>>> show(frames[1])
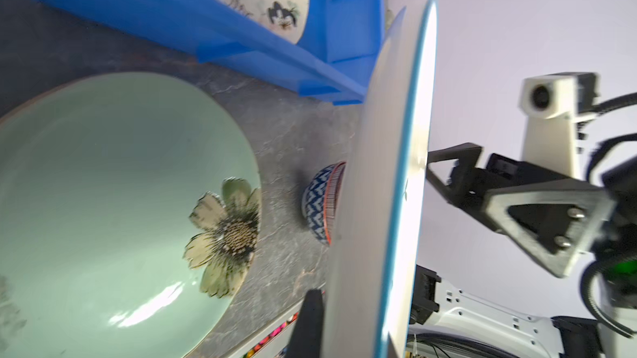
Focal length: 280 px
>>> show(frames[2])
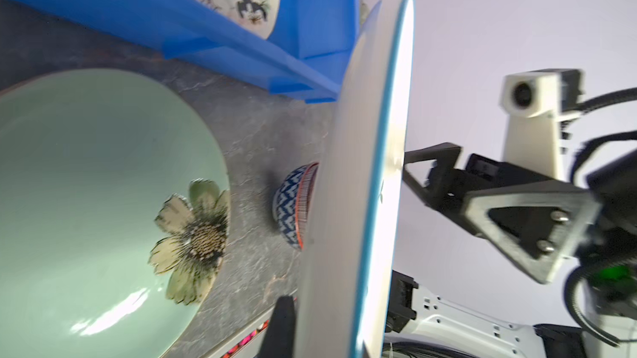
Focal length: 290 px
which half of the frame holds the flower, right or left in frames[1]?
Left
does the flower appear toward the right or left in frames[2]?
Left
